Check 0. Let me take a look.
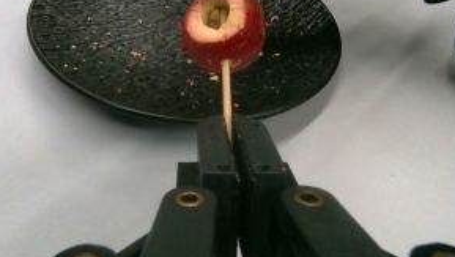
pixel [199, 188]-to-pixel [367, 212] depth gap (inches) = 4.0
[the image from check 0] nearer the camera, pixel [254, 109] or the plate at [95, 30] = pixel [254, 109]
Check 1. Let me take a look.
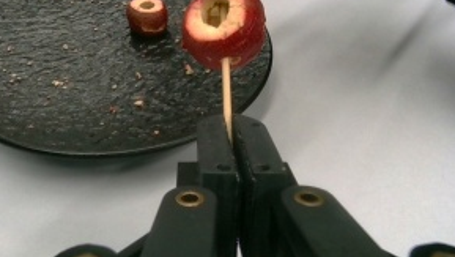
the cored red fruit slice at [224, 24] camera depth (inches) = 3.6
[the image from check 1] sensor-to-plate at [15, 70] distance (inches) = 7.6
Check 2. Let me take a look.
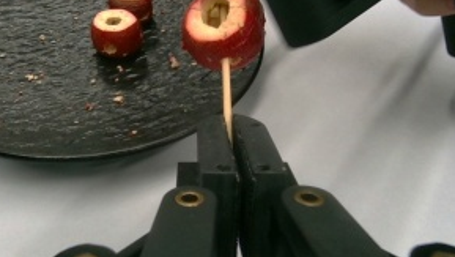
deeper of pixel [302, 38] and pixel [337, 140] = pixel [337, 140]
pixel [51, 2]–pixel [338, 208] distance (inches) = 9.3
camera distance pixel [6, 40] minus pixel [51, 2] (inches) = -1.3
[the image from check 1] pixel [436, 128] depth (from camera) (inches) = 9.2
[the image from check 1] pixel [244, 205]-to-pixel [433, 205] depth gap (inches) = 4.3
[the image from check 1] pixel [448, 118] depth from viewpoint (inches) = 9.5
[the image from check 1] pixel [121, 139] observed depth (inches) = 6.5
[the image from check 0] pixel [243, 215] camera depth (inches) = 3.3
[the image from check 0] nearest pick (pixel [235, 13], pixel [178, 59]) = pixel [235, 13]
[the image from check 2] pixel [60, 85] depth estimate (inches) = 7.0
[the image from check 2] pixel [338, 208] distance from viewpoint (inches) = 2.7
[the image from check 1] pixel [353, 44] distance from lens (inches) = 11.3
